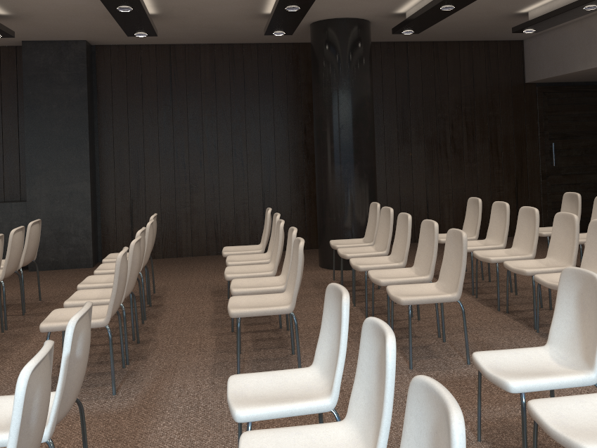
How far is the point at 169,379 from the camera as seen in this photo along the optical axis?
4406 mm

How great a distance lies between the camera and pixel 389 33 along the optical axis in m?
8.60

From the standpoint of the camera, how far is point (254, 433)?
2456 mm

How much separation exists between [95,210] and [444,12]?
18.3 feet

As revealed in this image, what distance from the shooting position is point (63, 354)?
2.56 meters

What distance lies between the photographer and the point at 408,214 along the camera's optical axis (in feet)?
18.7

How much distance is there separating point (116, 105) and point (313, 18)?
10.8ft

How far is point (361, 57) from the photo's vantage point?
24.8ft

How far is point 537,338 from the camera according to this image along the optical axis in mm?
4914

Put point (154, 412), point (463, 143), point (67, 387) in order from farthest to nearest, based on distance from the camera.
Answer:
1. point (463, 143)
2. point (154, 412)
3. point (67, 387)

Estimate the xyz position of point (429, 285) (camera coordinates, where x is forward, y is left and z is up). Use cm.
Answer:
(475, -99, -46)

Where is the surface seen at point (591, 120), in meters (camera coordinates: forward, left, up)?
(9.95, -4.83, 1.69)

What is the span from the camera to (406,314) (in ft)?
18.9

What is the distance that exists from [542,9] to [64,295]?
21.3ft

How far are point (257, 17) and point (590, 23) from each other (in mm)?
4426

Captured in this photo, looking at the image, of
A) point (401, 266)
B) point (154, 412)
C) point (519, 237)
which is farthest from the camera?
point (519, 237)

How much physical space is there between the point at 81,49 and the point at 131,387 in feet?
18.6

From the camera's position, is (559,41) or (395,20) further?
(559,41)

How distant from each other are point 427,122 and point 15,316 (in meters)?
6.31

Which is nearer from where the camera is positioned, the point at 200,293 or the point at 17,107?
the point at 200,293

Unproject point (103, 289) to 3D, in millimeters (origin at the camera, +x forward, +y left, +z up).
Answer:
(5074, 1557, -512)

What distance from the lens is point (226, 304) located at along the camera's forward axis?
6366mm
